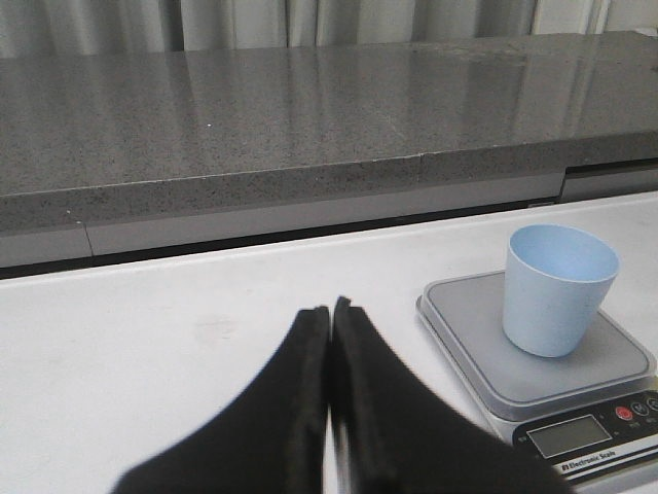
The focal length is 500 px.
how far pixel (87, 286) from pixel (555, 256)
(Unit: cm) Round it. Number only. -> 45
how far pixel (148, 204) from pixel (286, 238)
(Unit: cm) Round it. Number only. -> 16
how far pixel (58, 376) from pixel (318, 175)
(Unit: cm) Round it. Number only. -> 31
Compare pixel (87, 286) with pixel (286, 238): which one is closer to the camera? -> pixel (87, 286)
